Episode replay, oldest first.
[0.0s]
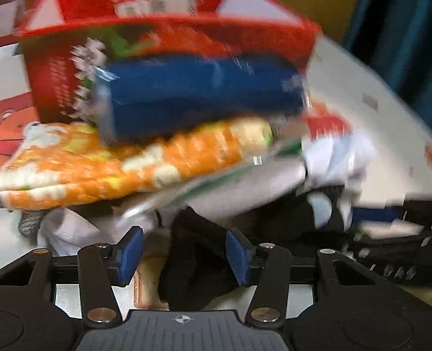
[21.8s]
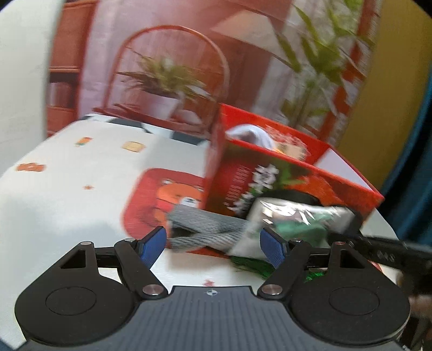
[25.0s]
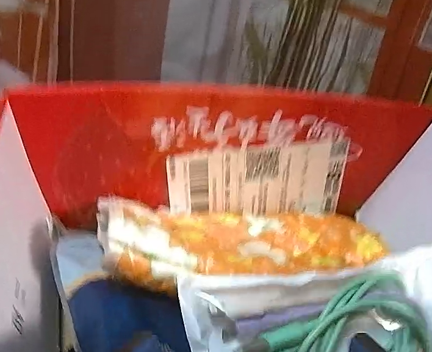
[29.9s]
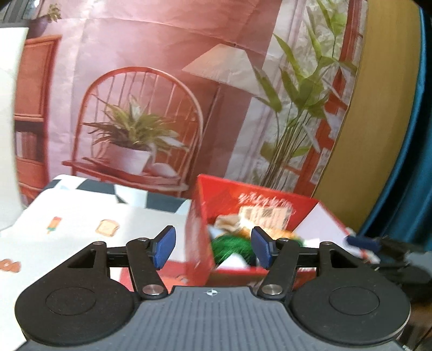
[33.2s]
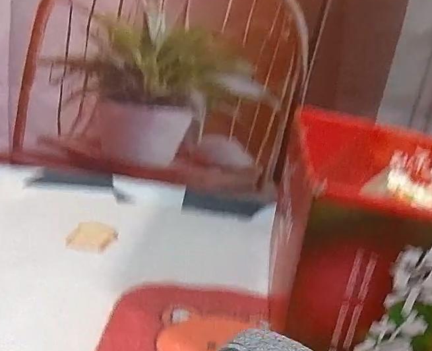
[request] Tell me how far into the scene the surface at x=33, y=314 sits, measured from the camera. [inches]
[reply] In this image, the depth of the surface at x=33, y=314 is roughly 11.6 inches.
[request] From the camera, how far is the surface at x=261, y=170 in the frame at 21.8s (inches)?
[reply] In camera coordinates, the surface at x=261, y=170 in the frame at 21.8s has a depth of 9.1 inches.
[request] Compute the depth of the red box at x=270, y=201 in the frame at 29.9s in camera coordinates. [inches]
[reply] The camera is separated from the red box at x=270, y=201 in the frame at 29.9s by 15.9 inches.
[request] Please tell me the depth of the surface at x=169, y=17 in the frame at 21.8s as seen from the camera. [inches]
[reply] The camera depth at the surface at x=169, y=17 in the frame at 21.8s is 18.3 inches.
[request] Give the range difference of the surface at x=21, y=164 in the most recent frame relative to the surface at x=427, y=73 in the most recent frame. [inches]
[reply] The front-to-back separation from the surface at x=427, y=73 in the most recent frame back to the surface at x=21, y=164 in the most recent frame is 3.7 inches.
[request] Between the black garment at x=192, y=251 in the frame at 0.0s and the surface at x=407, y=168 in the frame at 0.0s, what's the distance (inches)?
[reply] The 3D distance between the black garment at x=192, y=251 in the frame at 0.0s and the surface at x=407, y=168 in the frame at 0.0s comes to 13.4 inches.
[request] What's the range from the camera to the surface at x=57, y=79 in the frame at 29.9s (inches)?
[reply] Relative to the camera, the surface at x=57, y=79 in the frame at 29.9s sits at a depth of 16.7 inches.
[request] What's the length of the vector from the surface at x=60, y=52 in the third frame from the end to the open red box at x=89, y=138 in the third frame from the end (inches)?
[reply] The direct distance between the surface at x=60, y=52 in the third frame from the end and the open red box at x=89, y=138 in the third frame from the end works out to 10.4 inches.
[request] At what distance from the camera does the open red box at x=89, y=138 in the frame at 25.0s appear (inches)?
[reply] Measured from the camera, the open red box at x=89, y=138 in the frame at 25.0s is 10.3 inches away.
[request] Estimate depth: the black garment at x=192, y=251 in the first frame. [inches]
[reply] The black garment at x=192, y=251 in the first frame has a depth from the camera of 6.6 inches.
